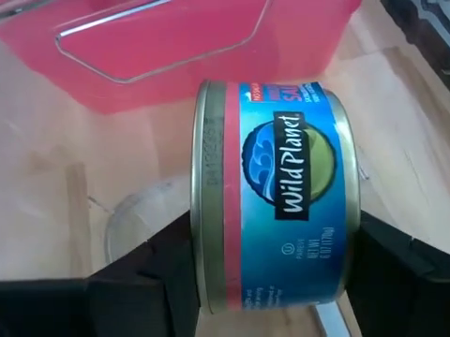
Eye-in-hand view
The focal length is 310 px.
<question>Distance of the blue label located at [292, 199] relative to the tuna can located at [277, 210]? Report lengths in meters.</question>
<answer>Roughly 0.005 meters.</answer>
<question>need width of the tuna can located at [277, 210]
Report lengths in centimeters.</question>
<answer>Somewhere near 4.4 centimeters.</answer>
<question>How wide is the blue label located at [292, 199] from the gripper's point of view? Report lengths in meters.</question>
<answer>Around 0.027 meters, I'd say.</answer>
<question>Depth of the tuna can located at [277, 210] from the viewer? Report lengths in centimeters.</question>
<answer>Around 7.9 centimeters.</answer>
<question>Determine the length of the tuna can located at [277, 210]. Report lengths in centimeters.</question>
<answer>6.7 centimeters.</answer>
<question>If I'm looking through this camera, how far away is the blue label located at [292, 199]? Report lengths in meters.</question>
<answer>It's about 0.079 meters away.</answer>
